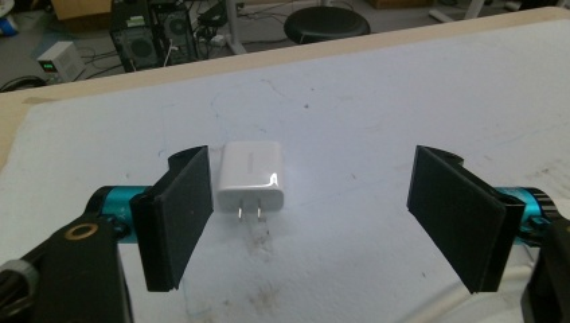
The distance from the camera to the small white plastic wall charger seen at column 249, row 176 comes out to 0.20 m.
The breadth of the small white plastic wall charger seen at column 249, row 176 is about 0.04 m.
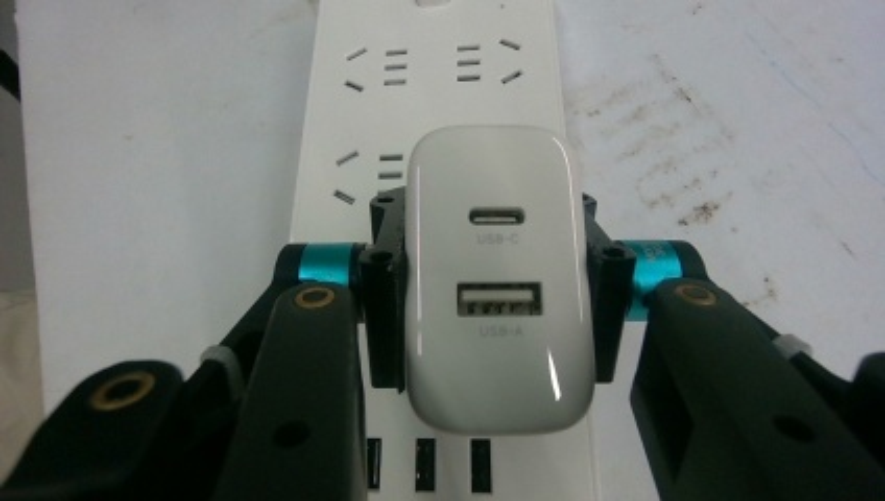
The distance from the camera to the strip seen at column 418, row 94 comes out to 0.15 m.
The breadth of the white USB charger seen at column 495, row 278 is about 0.03 m.
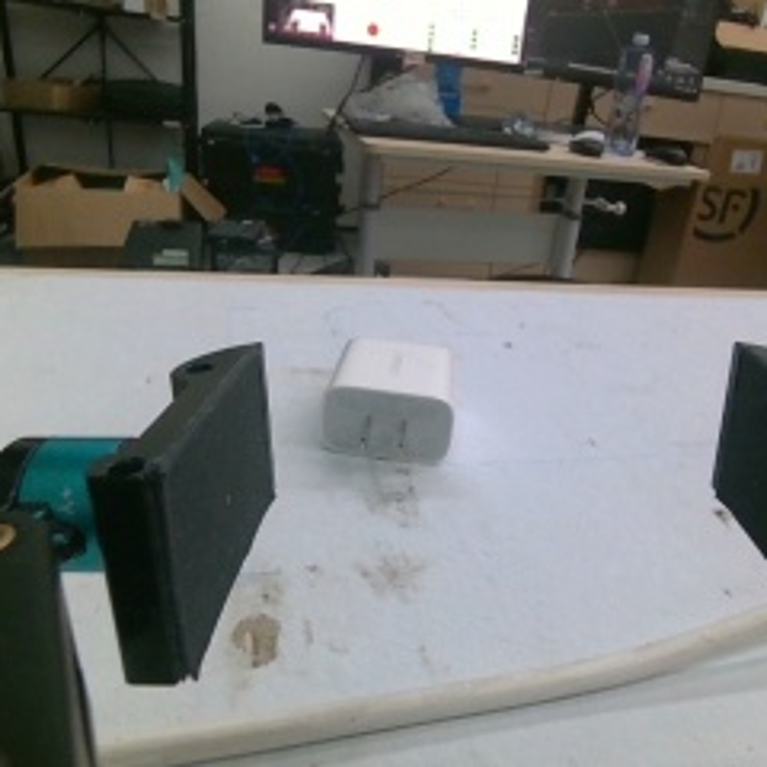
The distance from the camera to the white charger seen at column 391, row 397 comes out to 0.25 m.
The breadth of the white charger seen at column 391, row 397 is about 0.04 m.
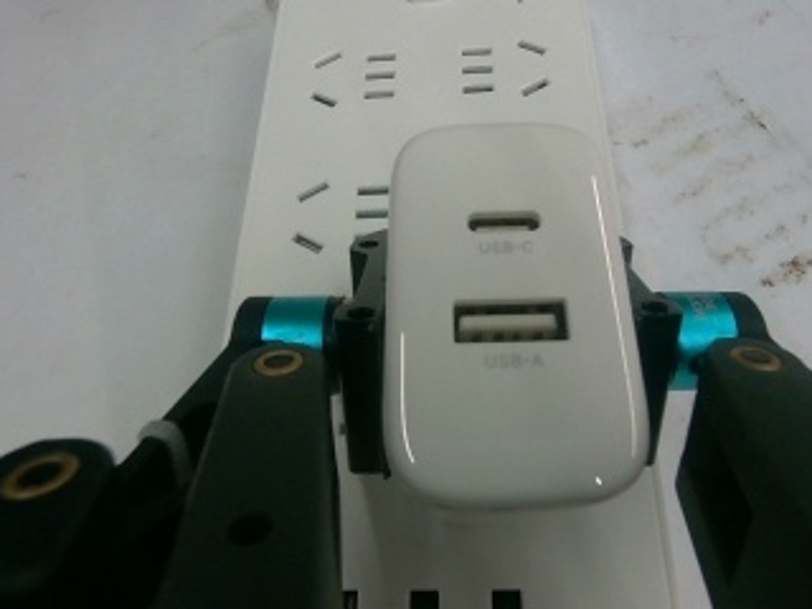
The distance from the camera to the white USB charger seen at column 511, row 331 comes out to 0.08 m.
